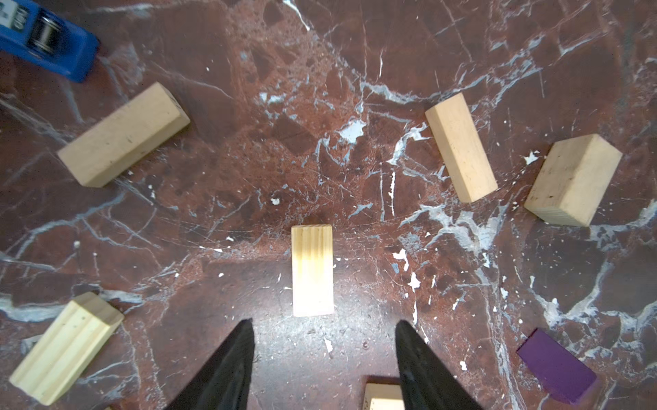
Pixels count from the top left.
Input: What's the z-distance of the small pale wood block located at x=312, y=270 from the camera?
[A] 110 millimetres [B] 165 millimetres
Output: B
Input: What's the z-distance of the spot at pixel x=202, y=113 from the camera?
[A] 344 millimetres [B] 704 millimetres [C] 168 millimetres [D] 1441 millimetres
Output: C
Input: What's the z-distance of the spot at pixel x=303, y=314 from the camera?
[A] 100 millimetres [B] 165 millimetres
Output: B
